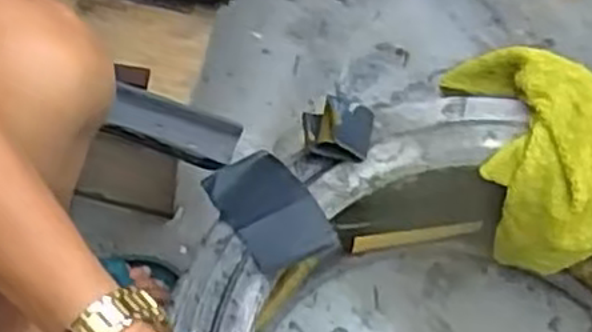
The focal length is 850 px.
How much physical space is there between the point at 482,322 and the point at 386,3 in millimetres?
427

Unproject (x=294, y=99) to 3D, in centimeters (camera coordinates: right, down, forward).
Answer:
(-0.3, -8.0, 101.2)

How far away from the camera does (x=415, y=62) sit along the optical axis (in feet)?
3.532

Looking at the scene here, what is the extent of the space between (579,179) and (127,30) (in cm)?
43.5

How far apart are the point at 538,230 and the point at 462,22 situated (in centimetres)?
42.4

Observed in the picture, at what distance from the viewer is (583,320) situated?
3.028ft

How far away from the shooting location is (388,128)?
29.42 inches

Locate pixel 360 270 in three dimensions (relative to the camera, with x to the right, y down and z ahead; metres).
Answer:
(0.069, 0.111, 0.920)

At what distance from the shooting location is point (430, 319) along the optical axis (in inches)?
36.02

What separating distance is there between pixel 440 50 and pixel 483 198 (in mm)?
289

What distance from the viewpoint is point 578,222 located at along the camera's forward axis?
0.735 metres

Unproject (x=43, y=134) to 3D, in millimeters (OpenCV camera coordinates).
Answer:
(-146, -18, 482)

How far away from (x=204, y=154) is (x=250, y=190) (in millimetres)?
83

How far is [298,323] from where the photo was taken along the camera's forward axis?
0.892 meters

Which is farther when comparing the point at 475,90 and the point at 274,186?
the point at 475,90

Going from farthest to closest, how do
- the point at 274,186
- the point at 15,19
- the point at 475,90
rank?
the point at 475,90 → the point at 274,186 → the point at 15,19

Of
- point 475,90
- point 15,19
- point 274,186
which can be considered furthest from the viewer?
point 475,90

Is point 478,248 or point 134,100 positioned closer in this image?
point 134,100

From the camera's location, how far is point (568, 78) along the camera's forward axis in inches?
30.26

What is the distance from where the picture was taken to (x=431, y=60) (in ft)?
3.578

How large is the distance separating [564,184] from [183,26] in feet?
1.258

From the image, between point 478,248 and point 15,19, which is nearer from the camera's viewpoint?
point 15,19

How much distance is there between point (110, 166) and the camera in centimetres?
84.7
